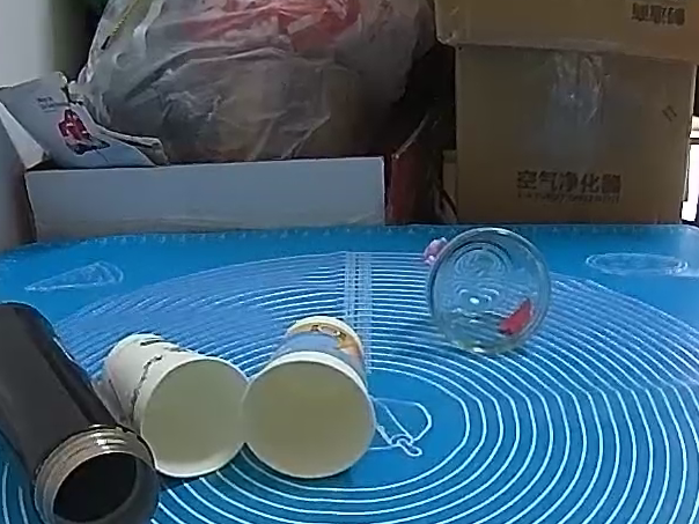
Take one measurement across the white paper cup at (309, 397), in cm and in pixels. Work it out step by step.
Physical size: about 6.6 cm
Edge pixels: (244, 409), (366, 388)
Size in the image = sqrt((366 - 244)^2 + (409 - 388)^2) = 124 px
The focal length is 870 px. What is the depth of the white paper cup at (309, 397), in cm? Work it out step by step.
Distance from the camera = focal length * physical size / size in the image = 870 * 6.6 / 124 = 46.3 cm
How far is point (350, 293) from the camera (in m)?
0.69
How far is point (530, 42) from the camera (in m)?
0.71
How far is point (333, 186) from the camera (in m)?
0.81
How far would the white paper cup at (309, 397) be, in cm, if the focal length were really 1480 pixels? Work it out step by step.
Distance from the camera = focal length * physical size / size in the image = 1480 * 6.6 / 124 = 78.8 cm
